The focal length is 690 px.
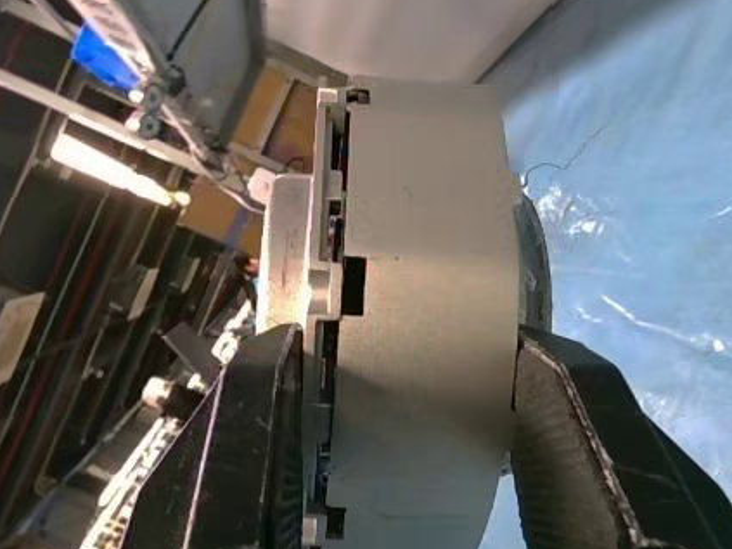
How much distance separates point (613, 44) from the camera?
57.8 centimetres

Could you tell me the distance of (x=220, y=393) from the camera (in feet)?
0.25

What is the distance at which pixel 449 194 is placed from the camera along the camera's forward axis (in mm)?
100

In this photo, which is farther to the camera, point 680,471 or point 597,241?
point 597,241

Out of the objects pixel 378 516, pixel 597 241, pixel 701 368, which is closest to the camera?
pixel 378 516

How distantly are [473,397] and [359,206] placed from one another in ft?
0.10

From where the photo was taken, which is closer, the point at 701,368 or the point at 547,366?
the point at 547,366

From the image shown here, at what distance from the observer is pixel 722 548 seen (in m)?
0.06

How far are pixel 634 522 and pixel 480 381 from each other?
0.03 metres

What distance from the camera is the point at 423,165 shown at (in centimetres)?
10.3

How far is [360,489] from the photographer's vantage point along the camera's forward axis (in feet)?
0.32

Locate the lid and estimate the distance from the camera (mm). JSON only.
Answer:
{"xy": [291, 309], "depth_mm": 107}

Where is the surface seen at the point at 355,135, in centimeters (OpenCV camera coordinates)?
(-0.2, -2.1, 10.5)

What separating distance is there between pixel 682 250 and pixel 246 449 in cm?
33.2

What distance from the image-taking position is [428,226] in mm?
96

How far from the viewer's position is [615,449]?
0.07m

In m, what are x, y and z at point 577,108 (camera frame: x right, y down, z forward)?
(0.177, -0.140, 0.590)
